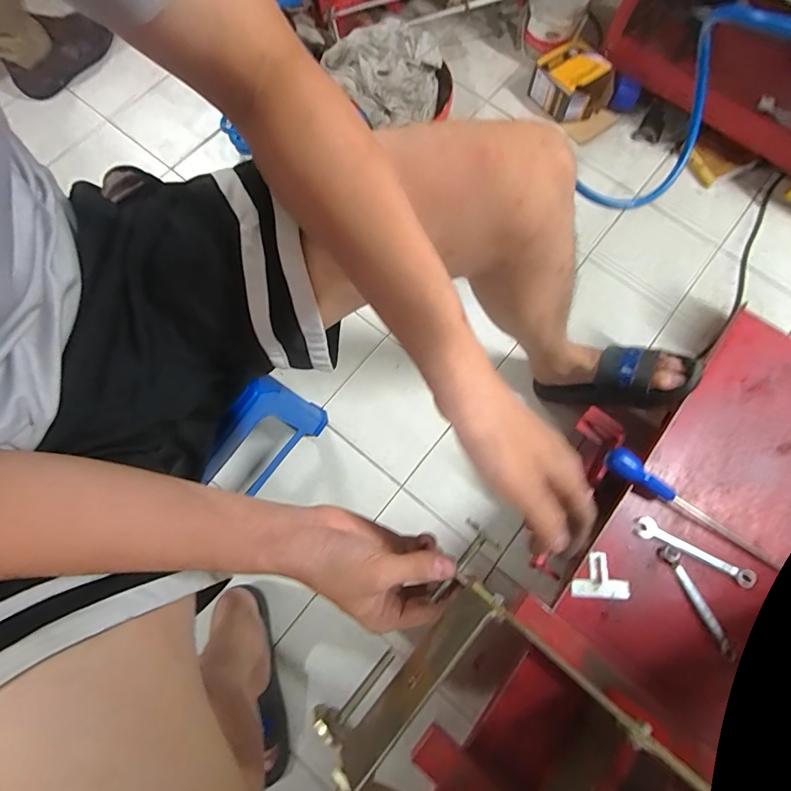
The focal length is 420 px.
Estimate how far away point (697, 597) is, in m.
0.51
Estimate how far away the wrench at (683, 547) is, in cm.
53.3
